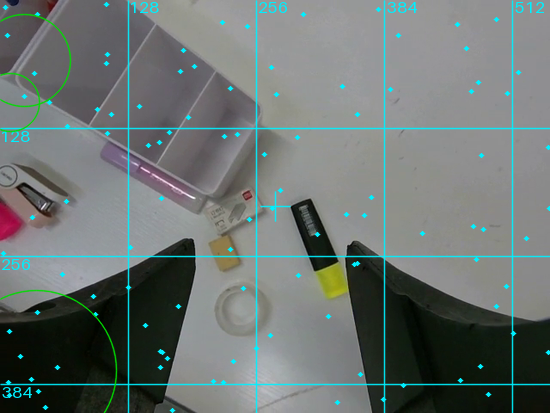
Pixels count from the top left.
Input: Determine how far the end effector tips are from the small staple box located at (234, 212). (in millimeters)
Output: The small staple box located at (234, 212) is 203 mm away.
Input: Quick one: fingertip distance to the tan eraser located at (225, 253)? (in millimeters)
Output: That's about 208 mm.
